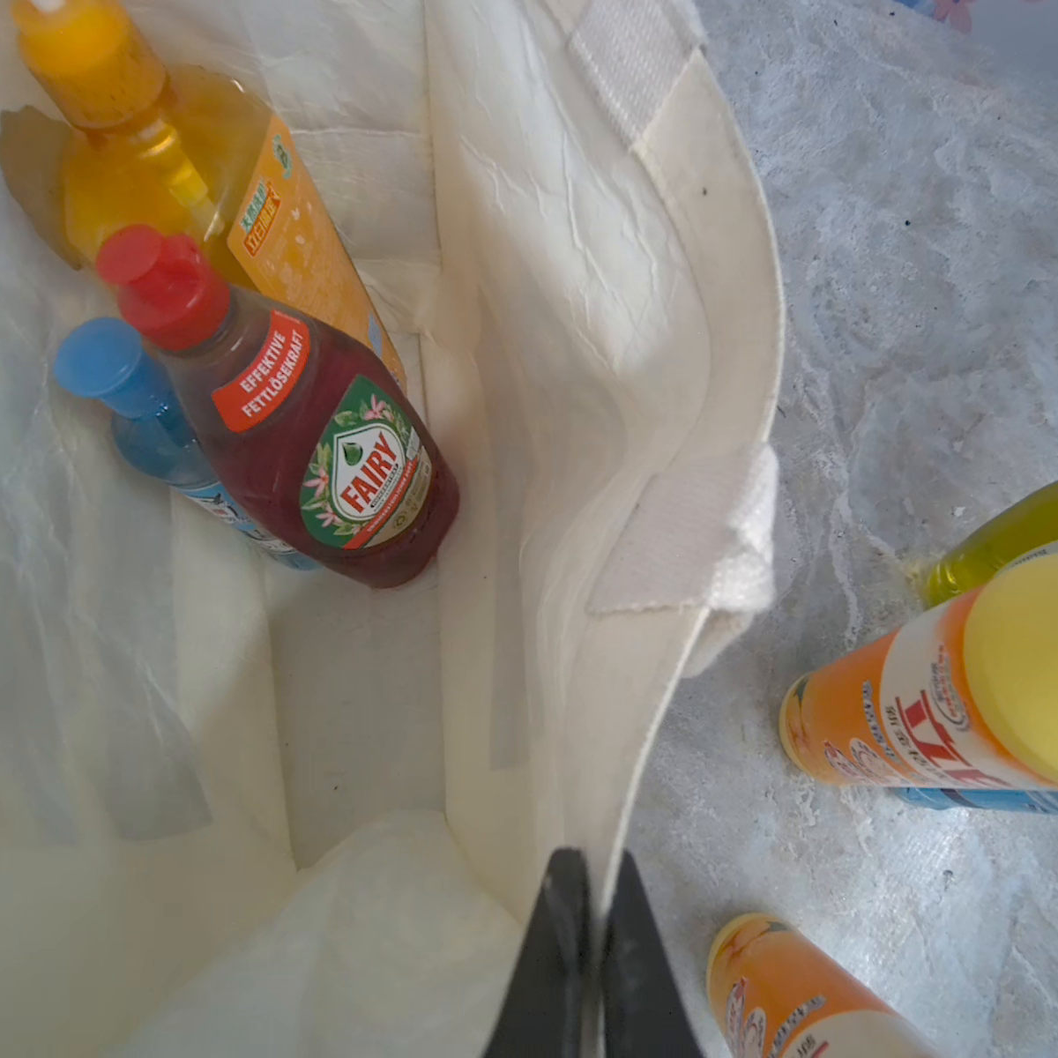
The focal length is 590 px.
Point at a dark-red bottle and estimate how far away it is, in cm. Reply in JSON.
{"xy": [320, 450], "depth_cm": 23.9}
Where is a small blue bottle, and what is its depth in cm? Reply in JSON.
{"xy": [103, 368], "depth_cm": 21.1}
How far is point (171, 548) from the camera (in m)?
0.270
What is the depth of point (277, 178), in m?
0.225
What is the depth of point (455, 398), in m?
0.348
